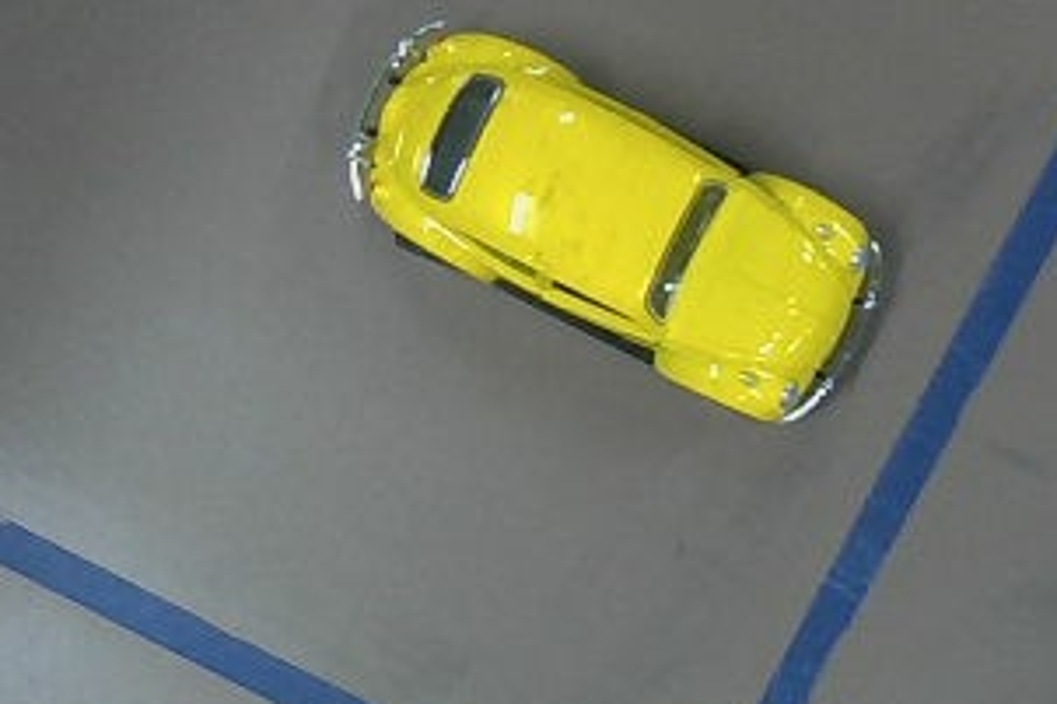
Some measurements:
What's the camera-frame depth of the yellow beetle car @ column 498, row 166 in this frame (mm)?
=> 322 millimetres
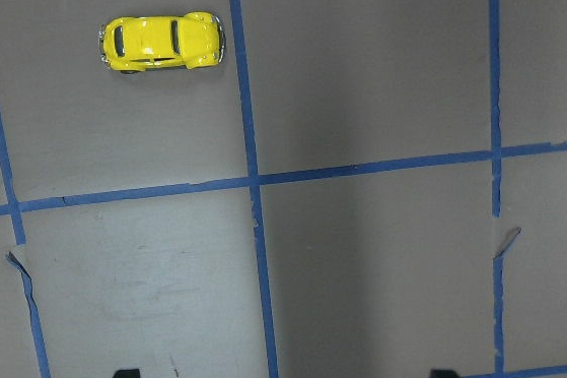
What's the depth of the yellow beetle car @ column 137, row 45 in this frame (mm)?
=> 416 millimetres
